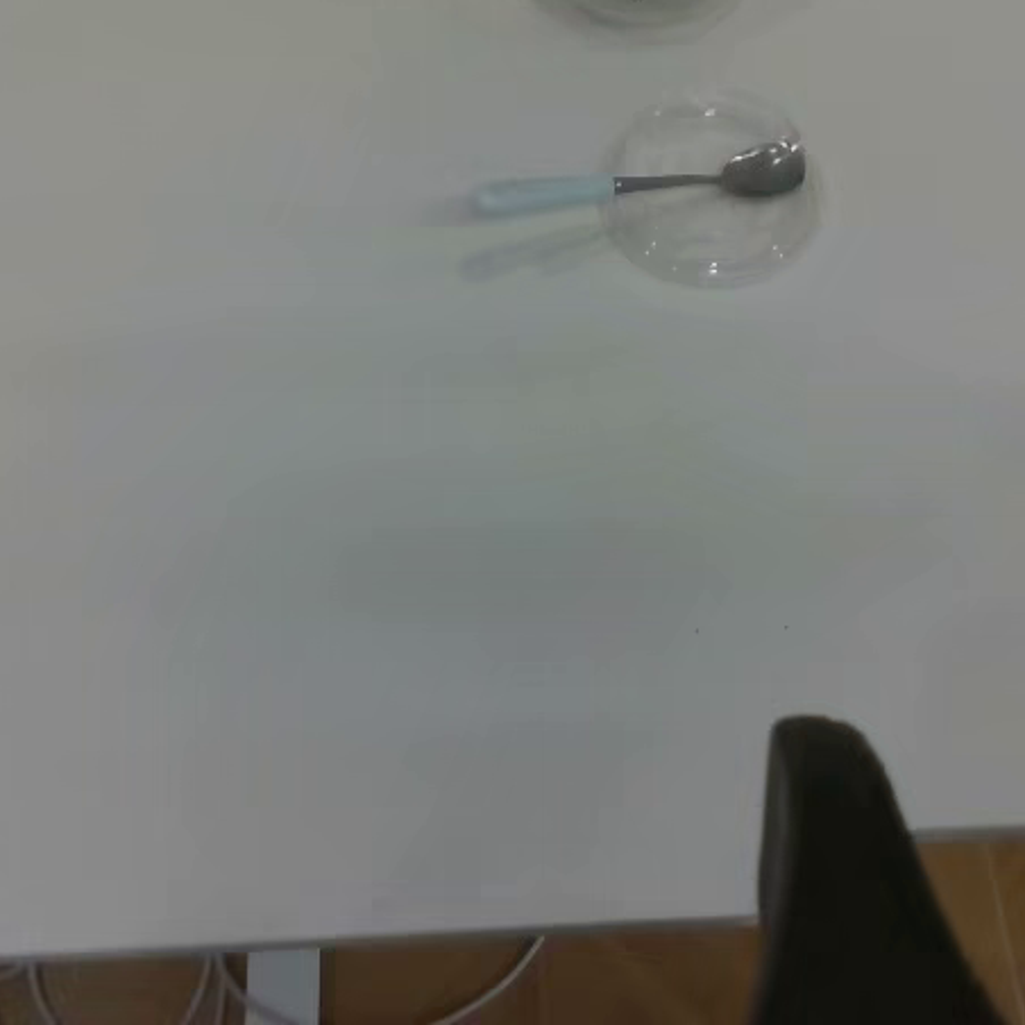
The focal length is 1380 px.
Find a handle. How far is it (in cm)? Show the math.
Location: (524, 196)
Opposite edges: (474, 199), (612, 191)
Apparent size = √((612 - 474)² + (199 - 191)²) = 138 px
Actual size ≈ 5.6 cm
Distance = focal length × actual size / apparent size = 1380 × 5.6 / 138 = 56.0 cm
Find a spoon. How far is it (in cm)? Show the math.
Location: (772, 168)
Opposite edges: (481, 212), (806, 163)
Apparent size = √((806 - 481)² + (212 - 163)²) = 329 px
Actual size ≈ 13.2 cm
Distance = focal length × actual size / apparent size = 1380 × 13.2 / 329 = 55.4 cm
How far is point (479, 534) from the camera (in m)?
0.500
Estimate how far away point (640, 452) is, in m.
0.514
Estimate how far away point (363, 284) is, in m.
0.545
